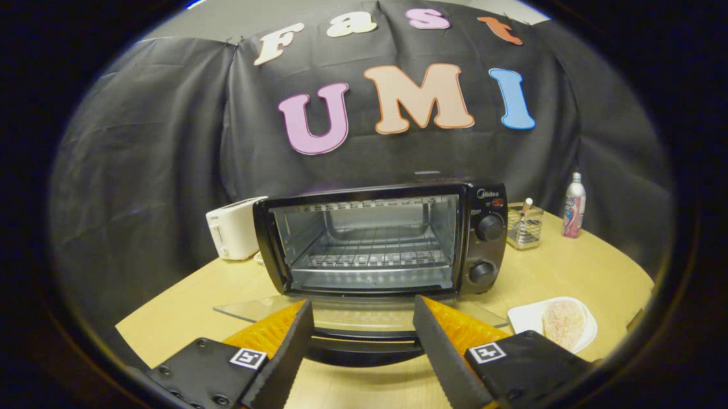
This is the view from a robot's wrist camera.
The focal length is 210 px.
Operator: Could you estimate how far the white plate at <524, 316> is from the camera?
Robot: 19.2 centimeters
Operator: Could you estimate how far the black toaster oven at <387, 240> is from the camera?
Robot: 47.4 centimeters
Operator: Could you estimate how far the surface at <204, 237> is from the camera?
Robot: 72.5 centimeters
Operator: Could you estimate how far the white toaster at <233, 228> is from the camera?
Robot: 49.4 centimeters
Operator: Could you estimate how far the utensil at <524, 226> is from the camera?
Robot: 38.3 centimeters
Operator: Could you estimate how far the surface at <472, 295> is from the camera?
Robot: 28.3 centimeters
